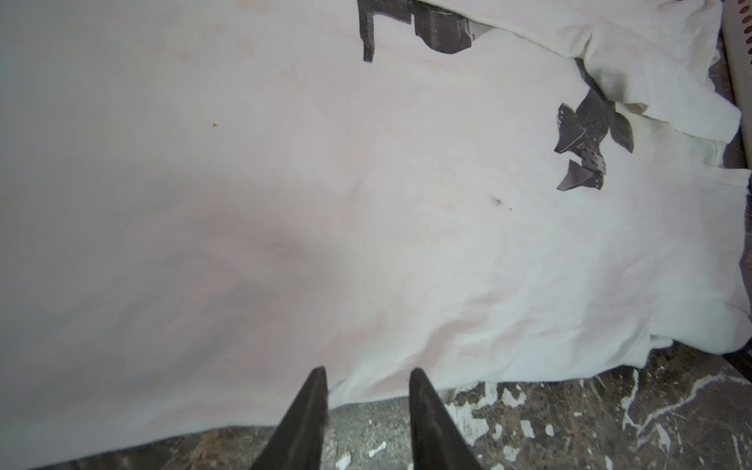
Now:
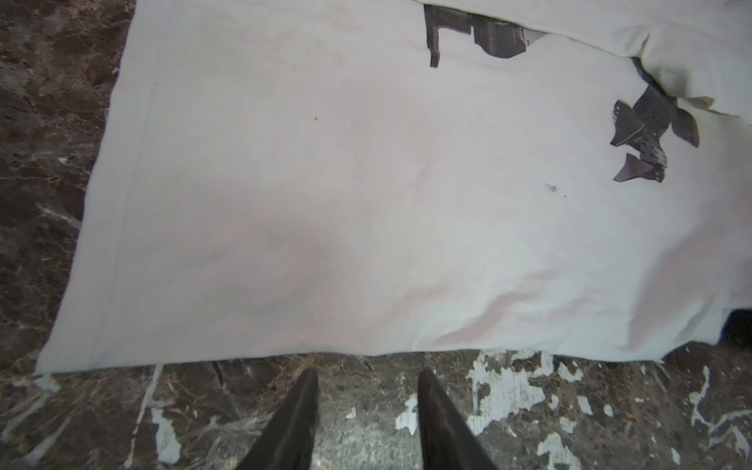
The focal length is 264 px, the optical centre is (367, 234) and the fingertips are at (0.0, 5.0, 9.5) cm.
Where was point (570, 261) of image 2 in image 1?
[514, 280]
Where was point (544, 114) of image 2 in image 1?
[489, 119]
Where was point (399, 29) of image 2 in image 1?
[326, 13]
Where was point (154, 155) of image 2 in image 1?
out of view
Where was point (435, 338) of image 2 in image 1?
[370, 385]
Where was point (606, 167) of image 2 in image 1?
[551, 176]
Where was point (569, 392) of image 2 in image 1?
[513, 418]
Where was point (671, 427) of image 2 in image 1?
[605, 435]
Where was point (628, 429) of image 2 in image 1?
[567, 445]
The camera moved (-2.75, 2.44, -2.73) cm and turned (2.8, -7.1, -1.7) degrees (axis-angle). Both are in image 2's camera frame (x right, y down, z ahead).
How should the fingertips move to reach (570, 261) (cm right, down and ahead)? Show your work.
In image 1: (514, 280)
Lens distortion: small
Without the rotation = (514, 280) rotated by (-2.8, 7.1, 1.7) degrees = (560, 303)
Shift in y = 303 - 261 = 42 px
Pixels from centre = 303 - 234 = 69 px
Depth = (focal length × move down - pixels from centre × move ahead) / shift = (264 × 2.44 - 69 × (-2.73)) / 42 = (644.16 - (-188.37)) / 42 = 832.53 / 42 = 19.8 cm
Right of the camera = (x - centre x) × depth / focal length = (570 - 367) × 19.8 / 264 = 15.2 cm
Down from the camera = (y - centre y) × depth / focal length = (261 - 234) × 19.8 / 264 = 2.0 cm
Offset = (right, down, depth) - fingertips = (15.2, 2.0, 19.8) - (0.0, 5.0, 9.5) = (15.2, -3.0, 10.3) cm
Between the fingers? no
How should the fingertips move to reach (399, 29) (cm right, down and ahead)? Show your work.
In image 1: (326, 13)
Lens distortion: small
Without the rotation = (326, 13) rotated by (-2.8, 7.1, 1.7) degrees = (366, 35)
Shift in x = 366 - 399 = -33 px
Pixels from centre = 366 - 367 = -1 px
Depth = (focal length × move right - pixels from centre × move ahead) / shift = (264 × (-2.75) - (-1) × (-2.73)) / (-33) = (-726 - 2.73) / (-33) = -728.73 / (-33) = 22.1 cm
Right of the camera ≈ 2.7 cm
Down from the camera ≈ -16.1 cm
Offset = (right, down, depth) - fingertips = (2.7, -16.1, 22.1) - (0.0, 5.0, 9.5) = (2.7, -21.1, 12.6) cm
Between the fingers? no
